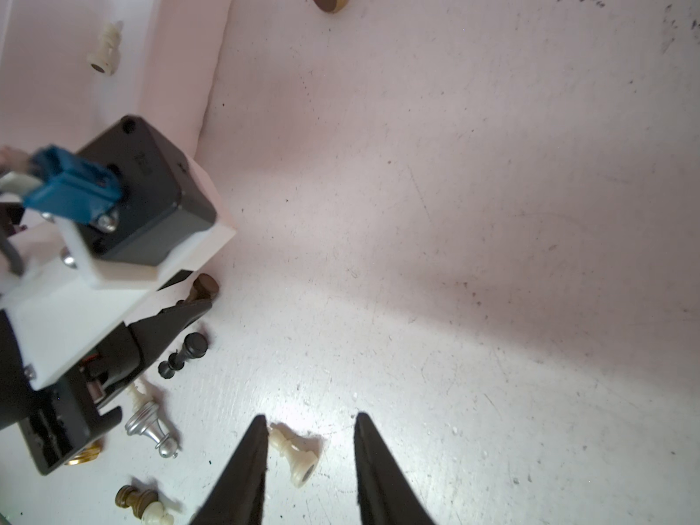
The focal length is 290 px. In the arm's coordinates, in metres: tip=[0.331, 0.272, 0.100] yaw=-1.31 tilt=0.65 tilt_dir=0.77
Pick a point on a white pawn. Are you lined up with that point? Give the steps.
White pawn: pixel (302, 460)
Going straight down, the gripper lands at: (366, 364)
Offset right in the image ~ -0.042 m
Offset up in the image ~ -0.061 m
Image right, in the arm's axes = (cos(yaw), sin(yaw)) = (cos(-1.31), sin(-1.31)) = (0.258, -0.966)
Image up, in the arm's axes = (-sin(yaw), cos(yaw)) = (0.966, 0.258)
Move = offset right * image right + offset up * image up = -0.042 * (0.258, -0.966) + (-0.061) * (0.966, 0.258) = (-0.070, 0.025) m
Goal = tip + move = (0.331, 0.272) + (-0.070, 0.025) = (0.261, 0.297) m
Length of the move = sqrt((-0.070)**2 + 0.025**2) = 0.074 m
Lined up (within 0.02 m)? 0.074 >= 0.02, so no
